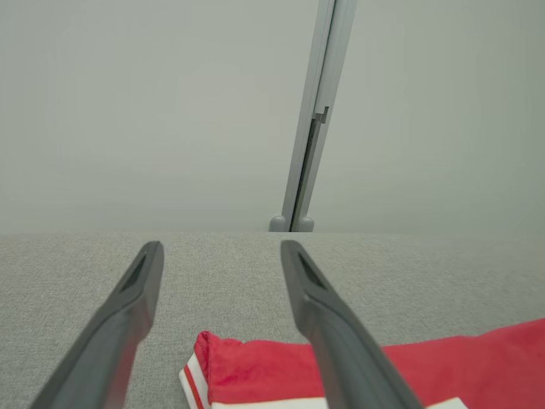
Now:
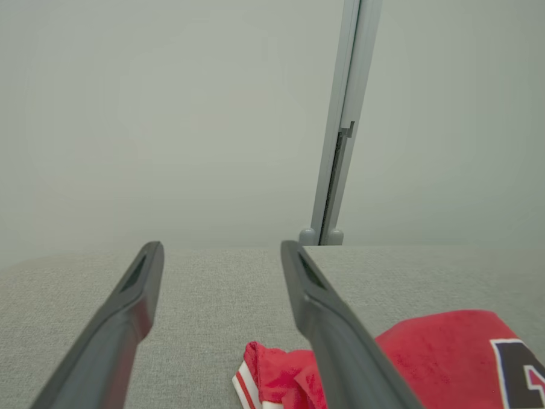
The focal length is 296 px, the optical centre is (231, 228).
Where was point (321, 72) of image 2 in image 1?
[297, 52]
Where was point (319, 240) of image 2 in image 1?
[290, 228]
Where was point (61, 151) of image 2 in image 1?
[14, 123]
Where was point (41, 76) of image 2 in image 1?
out of view
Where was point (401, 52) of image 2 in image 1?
[378, 36]
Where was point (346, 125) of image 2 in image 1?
[320, 110]
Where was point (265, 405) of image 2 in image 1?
[215, 406]
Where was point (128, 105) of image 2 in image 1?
[89, 76]
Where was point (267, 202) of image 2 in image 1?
[238, 187]
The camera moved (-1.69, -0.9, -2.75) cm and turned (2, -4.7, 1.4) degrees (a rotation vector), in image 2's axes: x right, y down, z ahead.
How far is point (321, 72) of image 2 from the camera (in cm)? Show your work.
Match in image 1: (297, 52)
Lens distortion: small
Corrected for the turn = (297, 52) rotated by (-2, 4.7, -1.4) degrees = (317, 60)
Disparity in y = 60 − 72 = -12 px
Pixels from centre = 60 − 228 = -168 px
Depth = (focal length × move down − pixels from centre × move ahead) ÷ disparity = (296 × (-0.9) − (-168) × (-2.75)) ÷ (-12) = (-266.4 − 462) ÷ (-12) = -728.4 ÷ (-12) = 60.7 cm
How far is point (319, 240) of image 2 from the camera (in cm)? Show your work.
Match in image 1: (290, 228)
Lens distortion: small
Corrected for the turn = (290, 228) rotated by (-2, 4.7, -1.4) degrees = (316, 237)
Disparity in x = 316 − 319 = -3 px, too small to triangulate
Estimated depth ≈ 80.5 cm
